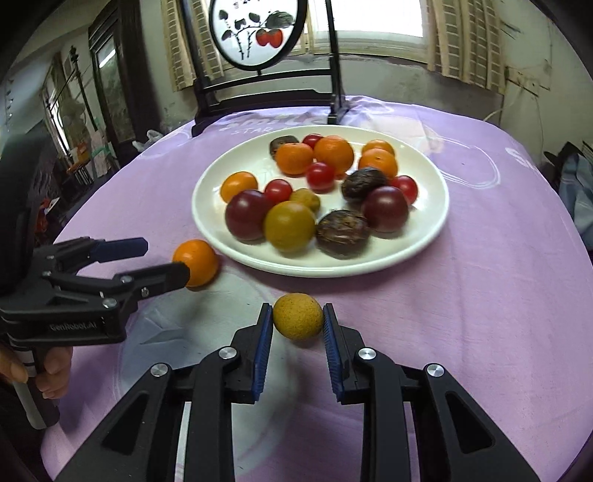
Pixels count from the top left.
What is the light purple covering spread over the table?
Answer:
A tablecloth
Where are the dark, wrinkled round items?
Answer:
The dark, wrinkled round items are on the white plate.
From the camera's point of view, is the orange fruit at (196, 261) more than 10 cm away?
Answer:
Yes.
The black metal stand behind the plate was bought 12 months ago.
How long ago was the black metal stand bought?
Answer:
12 months ago
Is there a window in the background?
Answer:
Yes, there is a window in the background.
